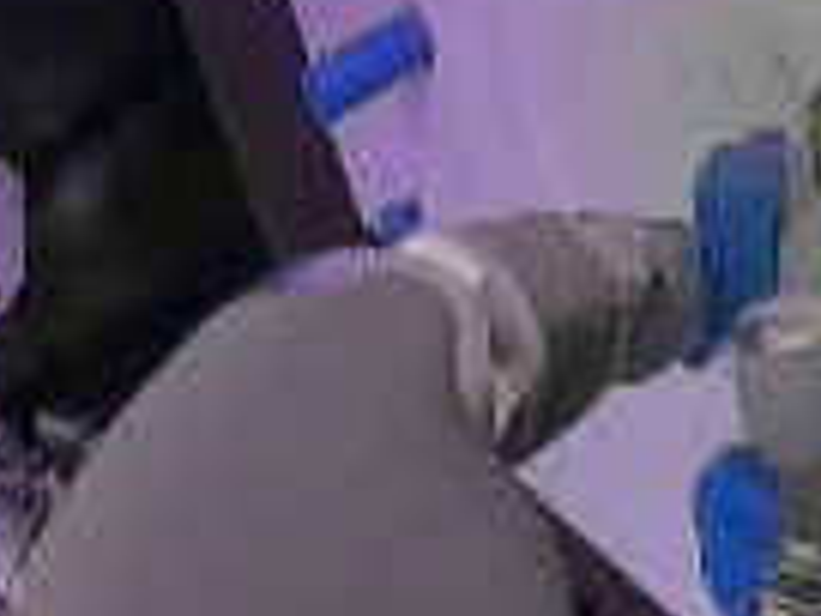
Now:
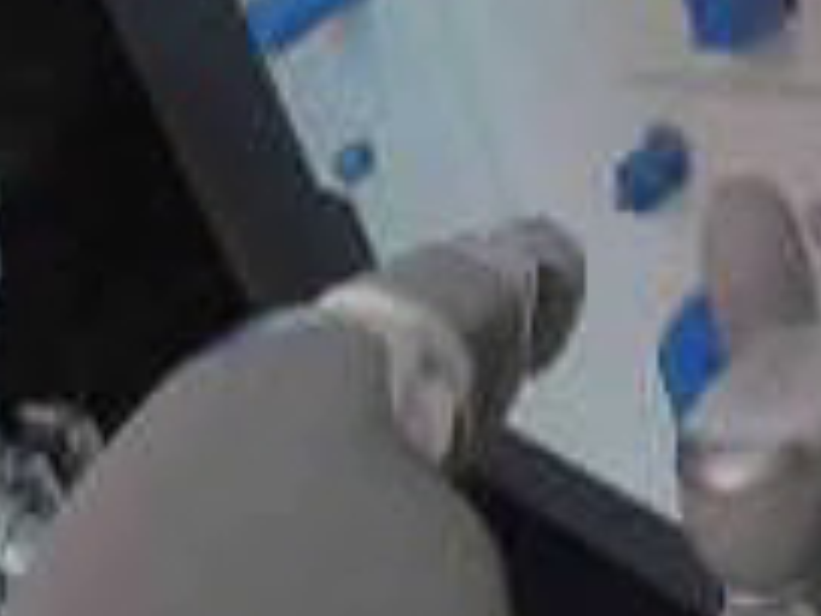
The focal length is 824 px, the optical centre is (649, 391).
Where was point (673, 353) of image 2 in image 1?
[712, 491]
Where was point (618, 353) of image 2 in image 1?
[652, 475]
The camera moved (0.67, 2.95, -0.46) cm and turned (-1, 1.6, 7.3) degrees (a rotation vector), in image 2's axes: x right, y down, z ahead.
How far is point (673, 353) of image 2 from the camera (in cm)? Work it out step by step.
Same point in image 1: (712, 491)
Lens distortion: too large to triangulate
Depth ≈ 23.8 cm
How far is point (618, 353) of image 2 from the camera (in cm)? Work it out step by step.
Same point in image 1: (652, 475)
Lens distortion: too large to triangulate
Depth ≈ 28.9 cm
